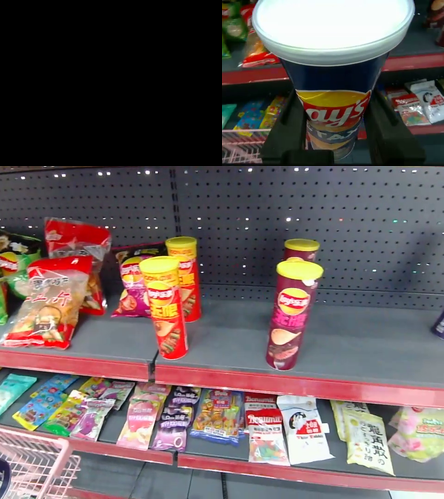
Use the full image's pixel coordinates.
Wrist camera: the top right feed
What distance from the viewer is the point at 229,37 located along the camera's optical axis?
57.3cm

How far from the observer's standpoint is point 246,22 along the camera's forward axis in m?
0.53

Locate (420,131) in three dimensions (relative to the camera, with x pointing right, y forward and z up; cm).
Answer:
(42.4, 75.1, -23.7)

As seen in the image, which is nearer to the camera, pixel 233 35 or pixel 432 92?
pixel 233 35

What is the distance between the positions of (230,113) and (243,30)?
53.7 centimetres

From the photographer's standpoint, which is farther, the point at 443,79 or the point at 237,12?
the point at 443,79

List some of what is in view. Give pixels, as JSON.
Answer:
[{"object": "dark blue chip can", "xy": [334, 92]}]

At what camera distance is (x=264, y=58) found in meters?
0.46

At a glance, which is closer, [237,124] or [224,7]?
[224,7]

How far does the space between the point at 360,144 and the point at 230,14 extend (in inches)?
41.70

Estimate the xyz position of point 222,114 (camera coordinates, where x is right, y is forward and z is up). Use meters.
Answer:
(-0.659, 0.832, -0.189)

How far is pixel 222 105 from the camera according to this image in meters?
0.87

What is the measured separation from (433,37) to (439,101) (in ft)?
1.38

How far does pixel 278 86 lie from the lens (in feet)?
2.99

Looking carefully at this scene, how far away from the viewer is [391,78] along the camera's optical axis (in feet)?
3.04

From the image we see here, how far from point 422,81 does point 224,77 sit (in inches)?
38.28

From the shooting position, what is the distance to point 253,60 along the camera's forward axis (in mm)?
462

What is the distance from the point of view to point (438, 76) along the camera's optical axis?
94.6 cm
